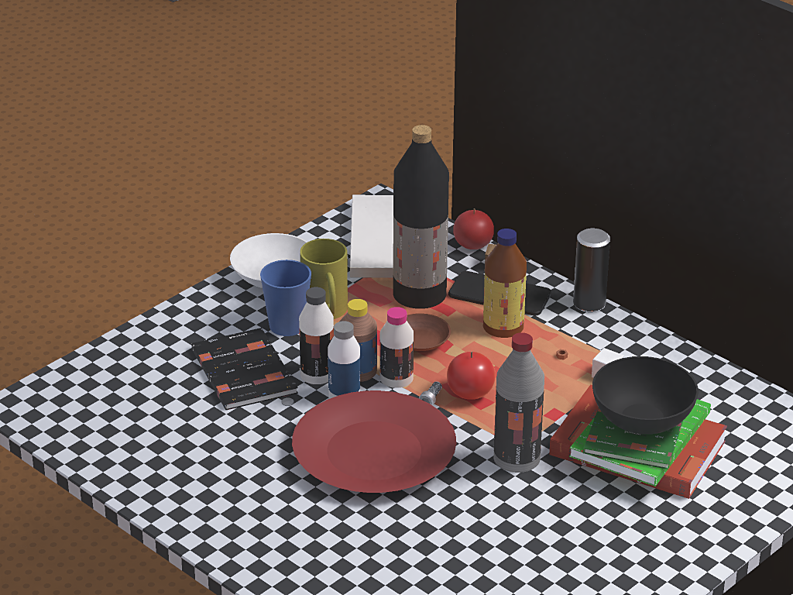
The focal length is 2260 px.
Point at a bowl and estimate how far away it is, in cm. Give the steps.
Location: (644, 393)
Edge pixels: (594, 395), (697, 395)
Size in the image = 697 - 594 = 103 px
True size ≈ 15.1 cm
Depth = focal length · true size / size in the image = 2260 · 15.1 / 103 = 331.3 cm
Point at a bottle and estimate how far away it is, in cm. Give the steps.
Location: (519, 408)
Edge pixels: (496, 401), (543, 403)
Size in the image = √((543 - 496)² + (403 - 401)²) = 47 px
True size ≈ 6.8 cm
Depth = focal length · true size / size in the image = 2260 · 6.8 / 47 = 327.0 cm
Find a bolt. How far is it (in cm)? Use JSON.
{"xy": [431, 393], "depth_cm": 345.3}
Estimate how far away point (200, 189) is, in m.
5.408
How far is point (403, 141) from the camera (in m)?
5.597
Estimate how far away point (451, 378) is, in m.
3.451
